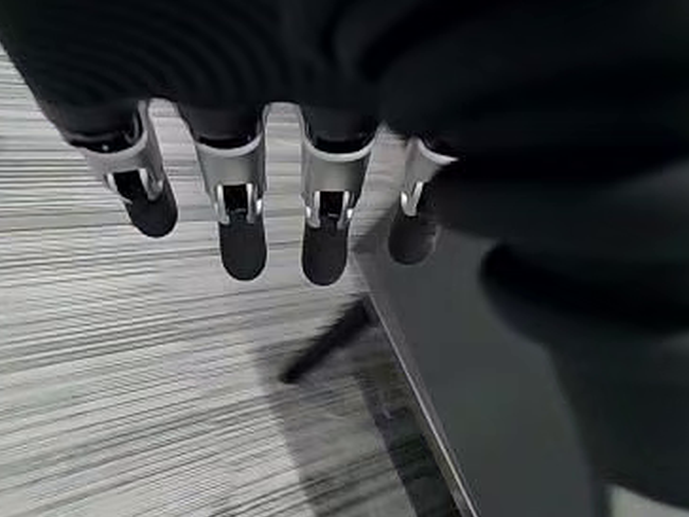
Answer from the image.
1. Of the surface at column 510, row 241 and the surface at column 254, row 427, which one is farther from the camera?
the surface at column 254, row 427
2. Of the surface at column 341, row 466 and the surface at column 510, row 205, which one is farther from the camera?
the surface at column 341, row 466
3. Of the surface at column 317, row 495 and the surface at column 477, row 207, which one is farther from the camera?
the surface at column 317, row 495
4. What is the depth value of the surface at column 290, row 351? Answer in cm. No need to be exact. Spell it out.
seventy-eight centimetres
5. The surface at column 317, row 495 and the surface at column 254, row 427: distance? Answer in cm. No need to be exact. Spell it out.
eleven centimetres
